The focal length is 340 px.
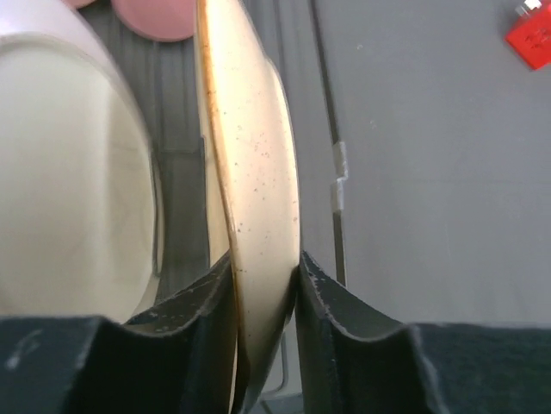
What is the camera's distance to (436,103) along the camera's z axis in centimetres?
37.1

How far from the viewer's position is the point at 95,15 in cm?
28.1

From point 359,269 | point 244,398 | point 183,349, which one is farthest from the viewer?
point 359,269

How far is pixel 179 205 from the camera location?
27.5 cm

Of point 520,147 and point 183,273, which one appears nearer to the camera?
point 183,273

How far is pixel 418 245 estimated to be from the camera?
33.3 cm

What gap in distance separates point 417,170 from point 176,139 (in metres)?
0.241

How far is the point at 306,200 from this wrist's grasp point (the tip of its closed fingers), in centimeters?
16.4

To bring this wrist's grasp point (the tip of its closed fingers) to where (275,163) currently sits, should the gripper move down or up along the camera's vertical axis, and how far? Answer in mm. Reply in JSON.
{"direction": "up", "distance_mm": 35}

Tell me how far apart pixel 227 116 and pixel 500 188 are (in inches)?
15.15

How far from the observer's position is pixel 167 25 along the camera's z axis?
29.1 centimetres

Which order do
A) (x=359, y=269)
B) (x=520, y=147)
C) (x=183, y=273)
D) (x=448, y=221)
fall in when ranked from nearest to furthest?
(x=183, y=273)
(x=359, y=269)
(x=448, y=221)
(x=520, y=147)

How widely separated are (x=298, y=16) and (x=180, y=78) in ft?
0.463

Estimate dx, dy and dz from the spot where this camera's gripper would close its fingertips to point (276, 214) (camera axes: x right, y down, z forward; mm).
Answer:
(4, -19, -38)

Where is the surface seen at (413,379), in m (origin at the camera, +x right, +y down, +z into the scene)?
(0.013, 0.016, 0.032)

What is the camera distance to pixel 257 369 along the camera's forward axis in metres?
0.114

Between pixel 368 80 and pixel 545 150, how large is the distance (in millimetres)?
247

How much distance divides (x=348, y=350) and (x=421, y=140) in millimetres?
355

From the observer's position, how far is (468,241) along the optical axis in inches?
13.79

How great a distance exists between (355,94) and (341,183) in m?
0.097

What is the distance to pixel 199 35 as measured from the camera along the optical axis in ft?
0.326

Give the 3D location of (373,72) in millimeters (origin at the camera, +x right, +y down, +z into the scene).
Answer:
(103, -144, 354)

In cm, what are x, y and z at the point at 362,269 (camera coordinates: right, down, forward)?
(8.0, 5.5, 31.1)

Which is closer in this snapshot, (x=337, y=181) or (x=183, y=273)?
(x=183, y=273)

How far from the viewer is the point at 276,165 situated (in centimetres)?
11.0

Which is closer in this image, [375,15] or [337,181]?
[337,181]

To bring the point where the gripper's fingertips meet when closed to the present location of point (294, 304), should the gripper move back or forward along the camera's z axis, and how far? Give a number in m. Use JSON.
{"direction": "back", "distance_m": 0.022}
